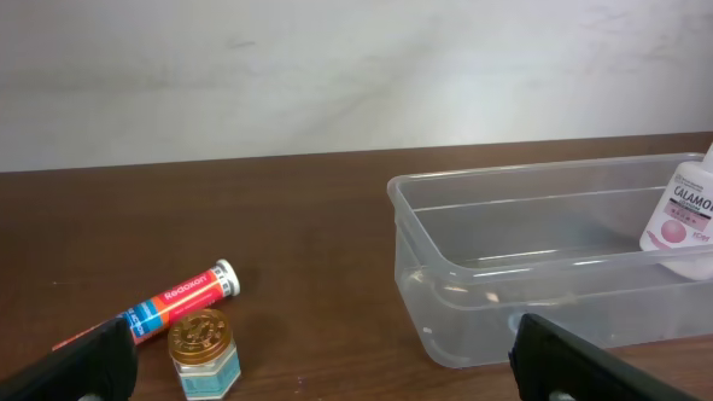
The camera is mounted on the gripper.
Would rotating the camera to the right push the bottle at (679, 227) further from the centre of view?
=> No.
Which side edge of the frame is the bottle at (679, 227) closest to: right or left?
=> Right.
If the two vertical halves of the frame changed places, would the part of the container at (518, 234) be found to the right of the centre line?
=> No.
